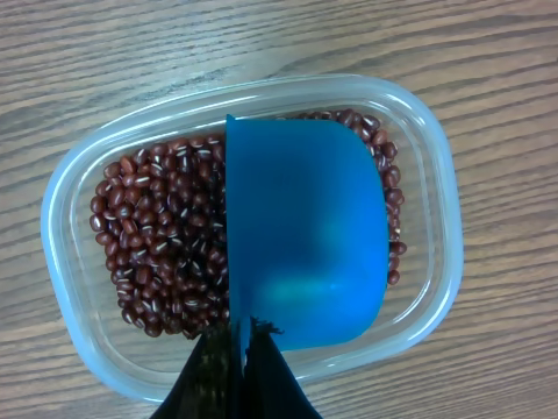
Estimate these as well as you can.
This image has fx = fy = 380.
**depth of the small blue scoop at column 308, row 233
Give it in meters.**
About 0.108 meters

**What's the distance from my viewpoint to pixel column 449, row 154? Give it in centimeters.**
About 15.1 centimeters

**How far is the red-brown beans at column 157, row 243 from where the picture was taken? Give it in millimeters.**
About 155 millimeters

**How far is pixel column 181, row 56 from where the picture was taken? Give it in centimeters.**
About 19.5 centimeters

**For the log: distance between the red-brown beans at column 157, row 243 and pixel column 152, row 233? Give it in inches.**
About 0.2 inches

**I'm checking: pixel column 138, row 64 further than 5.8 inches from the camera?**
Yes

